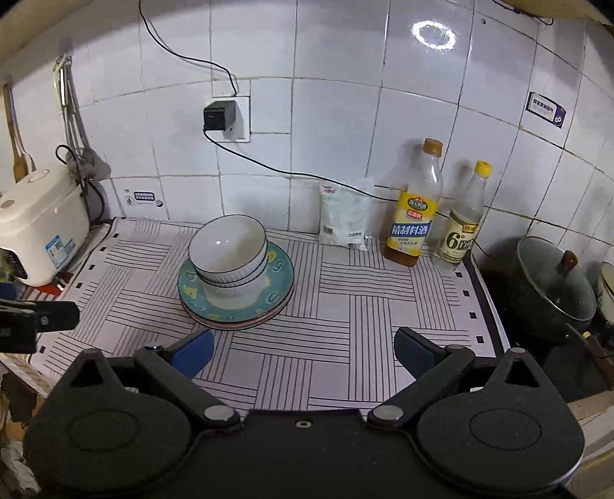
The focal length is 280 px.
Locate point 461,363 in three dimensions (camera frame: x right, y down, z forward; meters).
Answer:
(0.050, 0.031, 0.076)

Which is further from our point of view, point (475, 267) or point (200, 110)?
point (475, 267)

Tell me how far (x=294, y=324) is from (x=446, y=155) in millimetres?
435

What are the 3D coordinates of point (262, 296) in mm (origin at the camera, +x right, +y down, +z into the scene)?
(-68, 53, 473)

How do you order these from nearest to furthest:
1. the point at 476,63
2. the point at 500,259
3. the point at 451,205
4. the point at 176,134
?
the point at 476,63
the point at 176,134
the point at 451,205
the point at 500,259

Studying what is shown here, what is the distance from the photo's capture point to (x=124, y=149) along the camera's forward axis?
1.689 ft

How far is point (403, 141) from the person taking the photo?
47.7 centimetres

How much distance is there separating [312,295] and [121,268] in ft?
1.337

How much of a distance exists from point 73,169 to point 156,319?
408 millimetres

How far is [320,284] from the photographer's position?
526mm

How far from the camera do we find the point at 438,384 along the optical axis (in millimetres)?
66

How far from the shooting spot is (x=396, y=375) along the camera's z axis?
15.67 inches

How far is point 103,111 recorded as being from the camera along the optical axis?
44.6 centimetres

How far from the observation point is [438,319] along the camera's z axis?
1.553ft

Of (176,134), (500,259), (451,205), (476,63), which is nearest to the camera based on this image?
(476,63)

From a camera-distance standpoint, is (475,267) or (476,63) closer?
(476,63)

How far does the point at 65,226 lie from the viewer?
18.27 inches

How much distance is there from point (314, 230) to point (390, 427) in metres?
0.600

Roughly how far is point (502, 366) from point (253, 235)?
1.314 ft

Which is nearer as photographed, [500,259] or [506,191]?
[506,191]

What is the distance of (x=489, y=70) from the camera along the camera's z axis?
344 mm

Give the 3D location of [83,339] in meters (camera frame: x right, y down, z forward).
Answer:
(-0.396, 0.135, 0.389)

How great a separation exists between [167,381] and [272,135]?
0.512 metres
